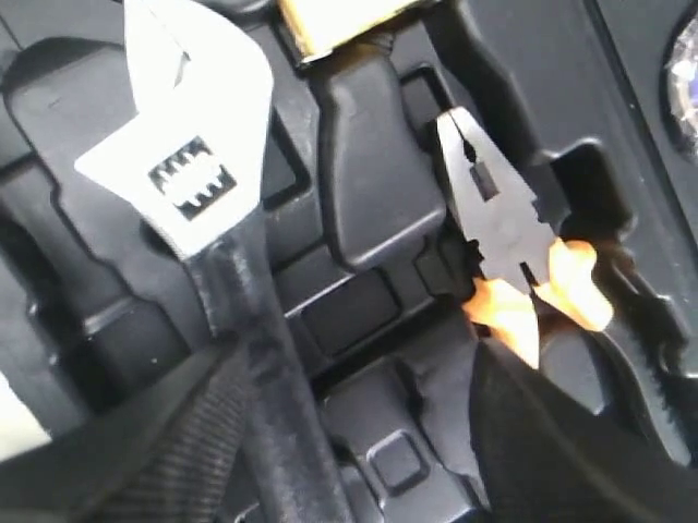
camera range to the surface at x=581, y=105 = 15.6 centimeters.
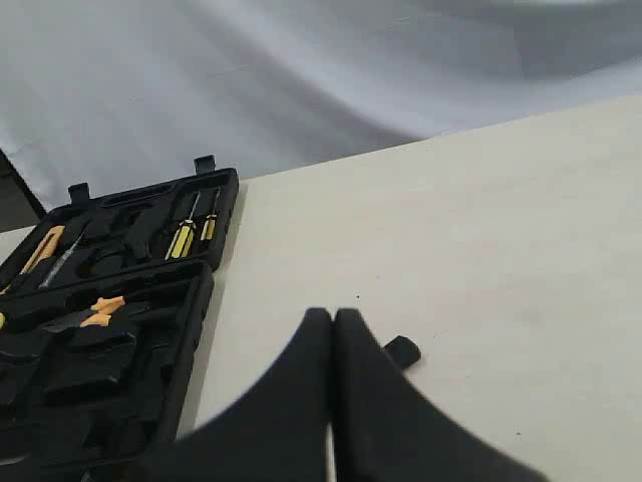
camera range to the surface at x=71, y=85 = 100.1 centimeters.
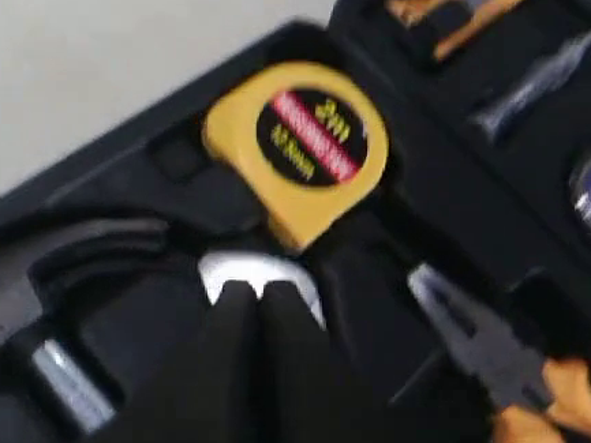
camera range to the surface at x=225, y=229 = 21.2 centimeters.
